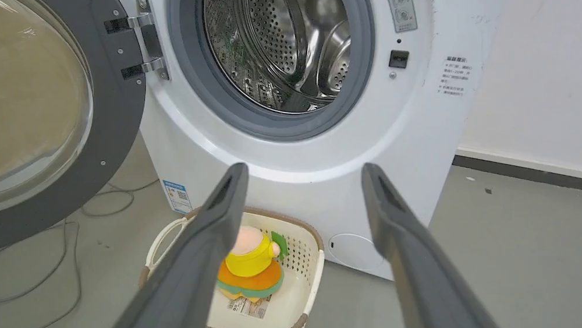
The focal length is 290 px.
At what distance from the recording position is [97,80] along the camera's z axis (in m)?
0.43

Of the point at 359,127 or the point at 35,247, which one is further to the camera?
the point at 35,247

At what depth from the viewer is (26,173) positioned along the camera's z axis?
0.37 metres

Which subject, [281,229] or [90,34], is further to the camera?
[281,229]

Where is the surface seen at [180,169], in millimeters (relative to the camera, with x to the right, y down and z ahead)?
(-247, 13, 643)

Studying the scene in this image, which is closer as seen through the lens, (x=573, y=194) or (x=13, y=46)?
(x=13, y=46)

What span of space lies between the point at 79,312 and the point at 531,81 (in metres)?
1.19

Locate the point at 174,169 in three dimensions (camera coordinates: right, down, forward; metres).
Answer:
(-0.261, 0.012, 0.649)

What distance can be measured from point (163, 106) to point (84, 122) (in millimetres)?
162

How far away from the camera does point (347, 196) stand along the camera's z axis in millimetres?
496

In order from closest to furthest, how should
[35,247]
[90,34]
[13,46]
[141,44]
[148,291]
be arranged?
[148,291]
[13,46]
[90,34]
[141,44]
[35,247]

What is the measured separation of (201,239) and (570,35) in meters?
0.93

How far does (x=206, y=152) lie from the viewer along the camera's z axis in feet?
1.88

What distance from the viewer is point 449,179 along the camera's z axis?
34.12 inches

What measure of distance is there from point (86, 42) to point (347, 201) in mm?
472

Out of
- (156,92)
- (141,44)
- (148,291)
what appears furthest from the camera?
(156,92)

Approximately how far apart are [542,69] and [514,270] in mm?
502

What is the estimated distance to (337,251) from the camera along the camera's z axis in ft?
1.95

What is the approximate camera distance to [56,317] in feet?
1.90

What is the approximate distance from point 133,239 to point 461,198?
903 mm

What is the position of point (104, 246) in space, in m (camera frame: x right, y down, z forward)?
(-0.468, 0.207, 0.722)

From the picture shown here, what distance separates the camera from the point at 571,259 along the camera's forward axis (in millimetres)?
629

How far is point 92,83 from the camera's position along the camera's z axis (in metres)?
0.40
